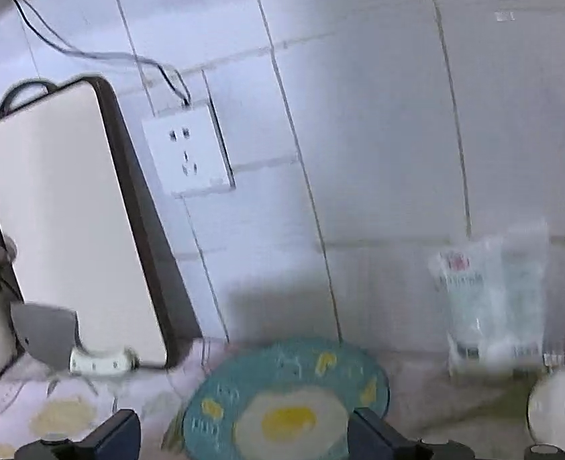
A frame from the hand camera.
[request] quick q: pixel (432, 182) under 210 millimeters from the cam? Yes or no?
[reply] no
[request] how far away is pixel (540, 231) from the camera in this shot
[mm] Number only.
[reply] 408
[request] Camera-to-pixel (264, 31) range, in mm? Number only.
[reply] 446
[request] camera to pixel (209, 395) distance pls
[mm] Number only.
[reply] 499
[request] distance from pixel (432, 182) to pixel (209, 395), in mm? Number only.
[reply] 310
